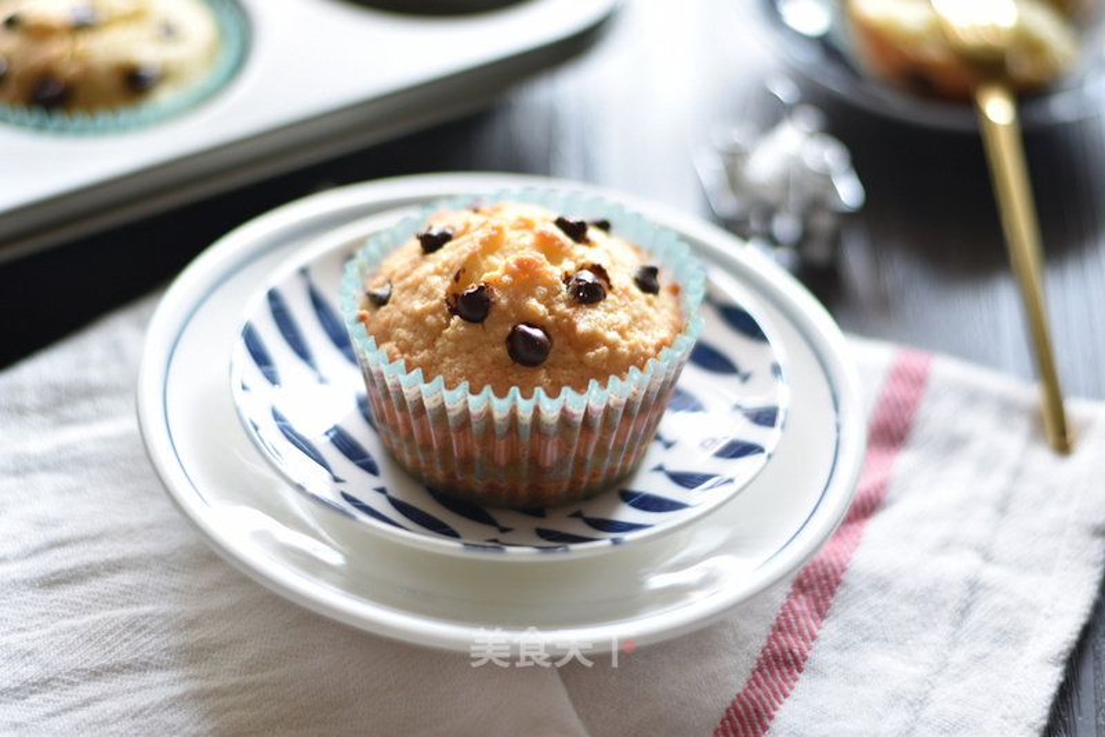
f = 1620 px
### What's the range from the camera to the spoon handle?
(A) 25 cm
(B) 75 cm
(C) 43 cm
(C) 43 cm

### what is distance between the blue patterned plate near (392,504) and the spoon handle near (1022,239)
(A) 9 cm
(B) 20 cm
(B) 20 cm

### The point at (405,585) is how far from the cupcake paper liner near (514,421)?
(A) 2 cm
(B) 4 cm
(B) 4 cm

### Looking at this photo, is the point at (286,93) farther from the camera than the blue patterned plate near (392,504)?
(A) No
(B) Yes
(B) Yes

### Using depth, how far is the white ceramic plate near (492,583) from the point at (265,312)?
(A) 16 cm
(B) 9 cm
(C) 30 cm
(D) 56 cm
(B) 9 cm

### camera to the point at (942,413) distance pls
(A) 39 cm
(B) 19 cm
(A) 39 cm

